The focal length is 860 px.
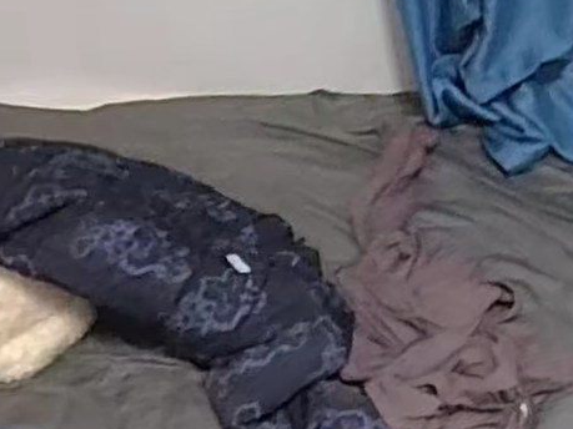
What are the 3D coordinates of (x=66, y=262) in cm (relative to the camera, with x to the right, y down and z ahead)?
(-30.6, 7.1, 126.9)

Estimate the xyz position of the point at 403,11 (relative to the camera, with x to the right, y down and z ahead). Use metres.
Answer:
(0.228, -0.387, 1.684)

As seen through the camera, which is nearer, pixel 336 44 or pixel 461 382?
pixel 461 382

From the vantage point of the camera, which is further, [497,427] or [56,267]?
[56,267]

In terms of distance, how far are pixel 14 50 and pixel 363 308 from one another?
1.145m

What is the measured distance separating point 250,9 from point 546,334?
3.294 ft

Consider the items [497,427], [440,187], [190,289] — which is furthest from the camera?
[440,187]

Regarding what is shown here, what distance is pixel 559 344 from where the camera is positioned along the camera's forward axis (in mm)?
1333

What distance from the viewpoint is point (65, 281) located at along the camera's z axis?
1285mm

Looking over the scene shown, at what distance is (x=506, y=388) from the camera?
3.714 feet

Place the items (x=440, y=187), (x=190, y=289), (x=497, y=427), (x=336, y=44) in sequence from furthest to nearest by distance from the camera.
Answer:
(x=336, y=44)
(x=440, y=187)
(x=190, y=289)
(x=497, y=427)

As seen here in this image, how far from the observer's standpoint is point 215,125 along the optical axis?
1.921m

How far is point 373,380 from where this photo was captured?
1246 millimetres

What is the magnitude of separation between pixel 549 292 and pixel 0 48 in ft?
4.467

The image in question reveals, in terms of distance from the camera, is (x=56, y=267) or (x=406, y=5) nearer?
(x=56, y=267)

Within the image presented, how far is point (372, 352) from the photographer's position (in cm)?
129.2

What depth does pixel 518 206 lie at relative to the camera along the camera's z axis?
165.0 cm

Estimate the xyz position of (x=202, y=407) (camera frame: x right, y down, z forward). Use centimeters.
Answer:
(-13.1, 30.3, 135.9)

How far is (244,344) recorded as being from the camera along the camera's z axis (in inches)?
49.14

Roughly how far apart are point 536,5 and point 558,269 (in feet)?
1.590

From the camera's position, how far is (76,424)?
1.290m

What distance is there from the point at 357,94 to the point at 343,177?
0.331 metres

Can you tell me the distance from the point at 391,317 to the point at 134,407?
42.4 cm
